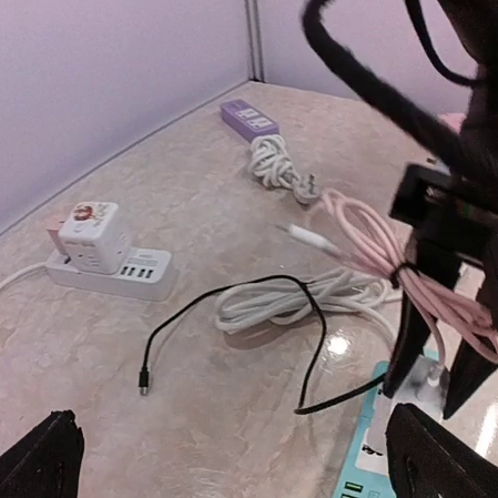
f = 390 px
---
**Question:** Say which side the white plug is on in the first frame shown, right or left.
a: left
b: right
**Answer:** a

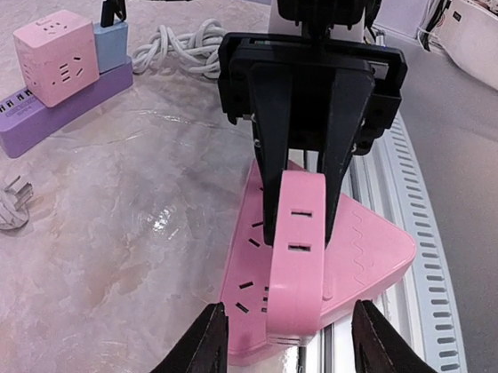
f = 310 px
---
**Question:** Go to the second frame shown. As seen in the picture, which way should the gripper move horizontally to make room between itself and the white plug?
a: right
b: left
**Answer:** a

